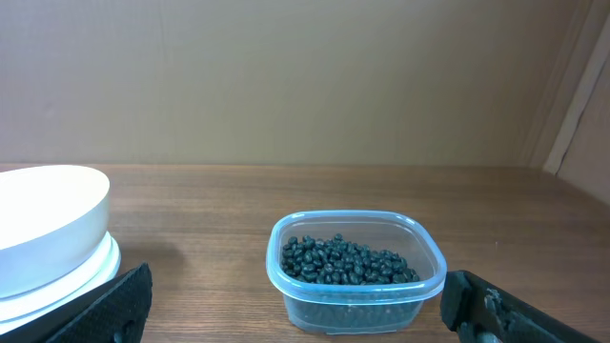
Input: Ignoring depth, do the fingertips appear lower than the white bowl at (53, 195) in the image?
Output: yes
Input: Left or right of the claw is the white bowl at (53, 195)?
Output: left
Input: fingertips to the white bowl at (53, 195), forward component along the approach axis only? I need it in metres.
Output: about 0.244m
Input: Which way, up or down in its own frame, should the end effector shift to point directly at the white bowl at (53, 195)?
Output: down
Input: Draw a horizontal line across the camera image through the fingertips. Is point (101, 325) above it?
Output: no
